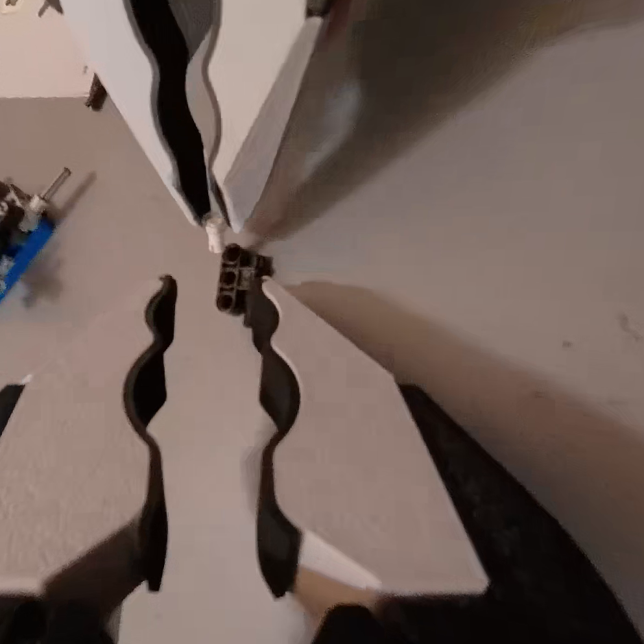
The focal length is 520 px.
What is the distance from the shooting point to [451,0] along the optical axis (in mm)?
174

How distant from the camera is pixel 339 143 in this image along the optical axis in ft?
0.576

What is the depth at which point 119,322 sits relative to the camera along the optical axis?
0.349 ft

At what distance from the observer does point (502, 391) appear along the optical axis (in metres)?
0.148

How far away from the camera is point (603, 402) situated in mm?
142

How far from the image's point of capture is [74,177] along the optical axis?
209 mm

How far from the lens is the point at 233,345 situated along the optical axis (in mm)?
173

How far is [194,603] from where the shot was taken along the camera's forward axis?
158 mm
